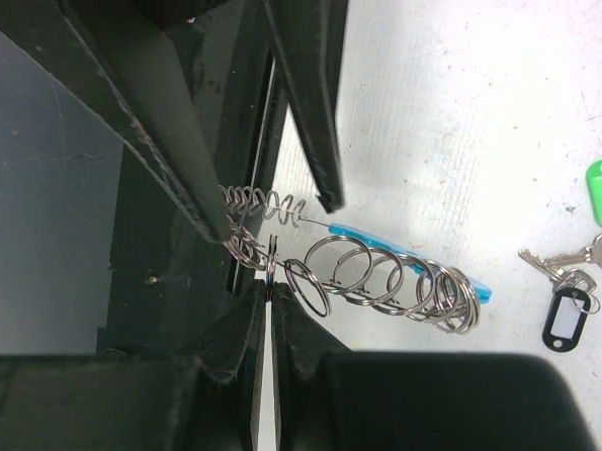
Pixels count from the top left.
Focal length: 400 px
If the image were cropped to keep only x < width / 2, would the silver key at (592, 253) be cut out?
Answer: Yes.
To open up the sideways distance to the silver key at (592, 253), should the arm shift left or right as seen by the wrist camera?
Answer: Left.
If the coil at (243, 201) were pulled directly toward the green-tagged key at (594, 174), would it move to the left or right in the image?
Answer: Right.
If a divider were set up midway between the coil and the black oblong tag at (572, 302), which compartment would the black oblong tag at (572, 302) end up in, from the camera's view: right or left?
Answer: Right.
